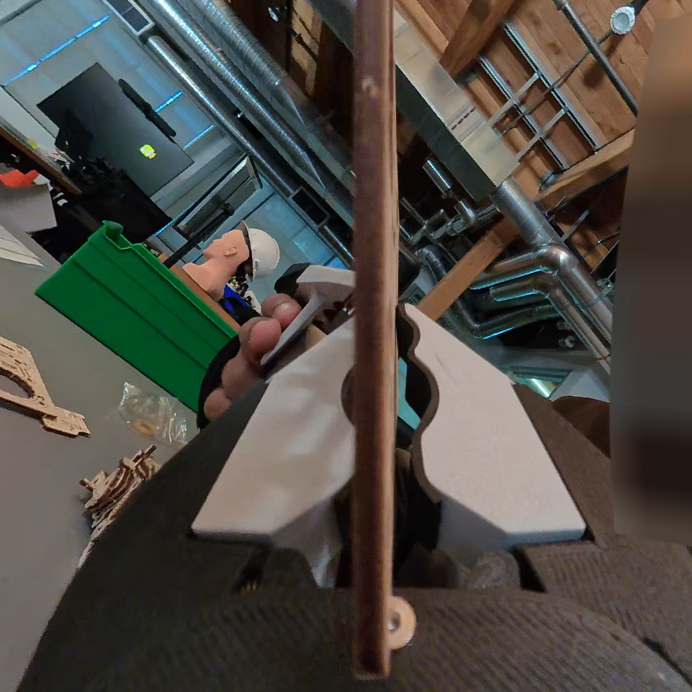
Q1. What's the depth of pixel 576,297 in this frame (meters)? No need to be exact.
A1. 2.6

Q2. I want the one farther from the camera, pixel 600,10 or pixel 554,55.
A2. pixel 554,55

Q3. From where the camera is, is pixel 464,173 the more distant one compared to pixel 27,350?
A3. Yes

Q4. what is distance of pixel 417,111 to the camera
(Unit: meters) No need to be exact.
A4. 2.7

Q5. Taking 5 meters as the threshold, is pixel 69,204 beyond it from the camera?
A5. No

Q6. Let me check the distance from pixel 27,350 to pixel 576,297. (Unit: meters) No need to be exact.
A6. 2.9

